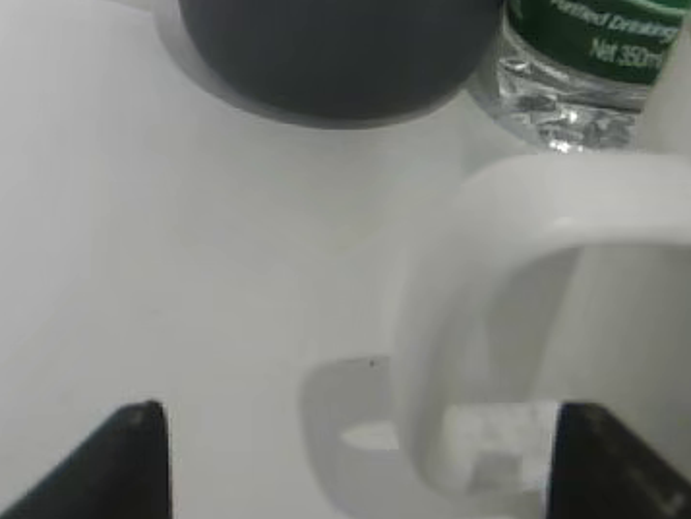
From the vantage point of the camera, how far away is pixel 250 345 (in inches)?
7.34

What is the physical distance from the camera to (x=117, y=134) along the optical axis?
23.6cm

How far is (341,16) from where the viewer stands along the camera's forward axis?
0.730 ft

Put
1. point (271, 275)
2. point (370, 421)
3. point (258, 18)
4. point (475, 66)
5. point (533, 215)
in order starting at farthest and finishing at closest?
point (475, 66) → point (258, 18) → point (271, 275) → point (370, 421) → point (533, 215)

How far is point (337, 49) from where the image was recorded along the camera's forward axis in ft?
0.747

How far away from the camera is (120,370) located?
17.9cm

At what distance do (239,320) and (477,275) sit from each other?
0.281 ft

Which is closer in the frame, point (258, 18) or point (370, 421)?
point (370, 421)

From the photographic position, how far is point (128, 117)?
9.55 inches

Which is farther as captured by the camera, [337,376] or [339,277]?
[339,277]

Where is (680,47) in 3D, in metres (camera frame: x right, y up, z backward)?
(0.043, 0.027, -0.122)

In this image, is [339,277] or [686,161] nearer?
[686,161]

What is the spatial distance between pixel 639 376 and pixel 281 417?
0.229ft

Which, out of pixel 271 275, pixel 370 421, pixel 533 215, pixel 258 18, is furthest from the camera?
pixel 258 18

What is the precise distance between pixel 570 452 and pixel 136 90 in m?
0.178

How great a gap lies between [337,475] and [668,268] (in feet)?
0.237

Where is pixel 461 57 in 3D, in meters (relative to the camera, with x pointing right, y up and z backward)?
(0.030, 0.053, -0.245)

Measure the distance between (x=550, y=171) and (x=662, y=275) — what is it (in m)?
0.020

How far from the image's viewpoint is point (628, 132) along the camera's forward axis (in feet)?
0.771

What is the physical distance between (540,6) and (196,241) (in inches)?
3.94

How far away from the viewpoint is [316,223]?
8.53 inches

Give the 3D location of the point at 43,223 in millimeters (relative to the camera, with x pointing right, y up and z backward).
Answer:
(-66, 8, -209)

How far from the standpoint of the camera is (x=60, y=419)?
17.0cm
